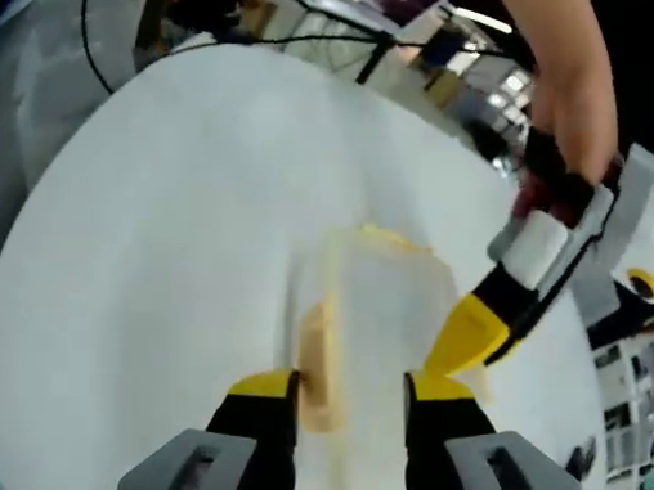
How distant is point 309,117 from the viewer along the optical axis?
14.29 inches

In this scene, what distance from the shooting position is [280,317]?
188mm

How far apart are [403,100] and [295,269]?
3930 mm

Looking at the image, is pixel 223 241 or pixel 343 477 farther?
pixel 223 241

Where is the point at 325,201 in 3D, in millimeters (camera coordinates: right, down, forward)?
(-2, -44, 275)

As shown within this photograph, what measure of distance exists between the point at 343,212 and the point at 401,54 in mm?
5864

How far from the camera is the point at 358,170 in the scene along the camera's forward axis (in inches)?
13.22

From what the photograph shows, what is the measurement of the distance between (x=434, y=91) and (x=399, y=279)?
5353 millimetres

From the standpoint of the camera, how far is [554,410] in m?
0.262

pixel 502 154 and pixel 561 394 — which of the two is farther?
pixel 502 154

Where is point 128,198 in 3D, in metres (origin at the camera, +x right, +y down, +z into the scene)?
(-0.162, -0.039, 0.178)

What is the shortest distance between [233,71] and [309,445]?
1.587ft

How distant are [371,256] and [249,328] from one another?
138 mm

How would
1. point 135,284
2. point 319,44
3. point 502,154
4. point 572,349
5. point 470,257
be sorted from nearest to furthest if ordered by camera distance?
point 135,284
point 470,257
point 572,349
point 319,44
point 502,154

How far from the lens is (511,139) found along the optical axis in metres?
3.836

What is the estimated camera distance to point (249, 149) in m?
0.269

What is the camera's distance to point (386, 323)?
225mm

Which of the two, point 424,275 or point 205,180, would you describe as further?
point 424,275

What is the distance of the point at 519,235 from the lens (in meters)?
0.105

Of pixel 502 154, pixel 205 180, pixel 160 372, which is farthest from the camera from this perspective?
pixel 502 154

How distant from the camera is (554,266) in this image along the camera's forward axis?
0.088m

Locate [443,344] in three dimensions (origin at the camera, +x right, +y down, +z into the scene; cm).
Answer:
(5.6, 4.8, 11.8)

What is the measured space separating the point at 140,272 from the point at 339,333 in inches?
6.01
